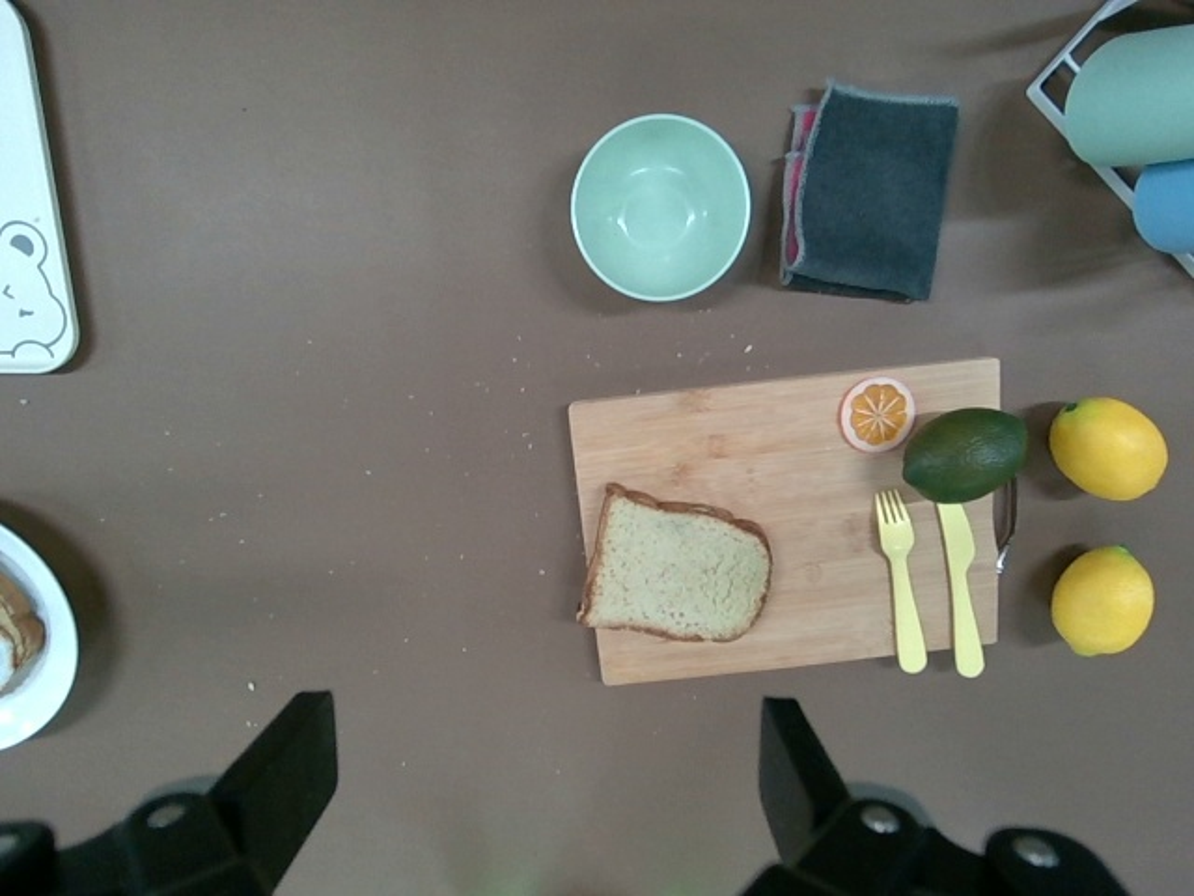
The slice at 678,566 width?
Roughly 13.7 centimetres.

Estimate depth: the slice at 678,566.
Roughly 56.0 centimetres.

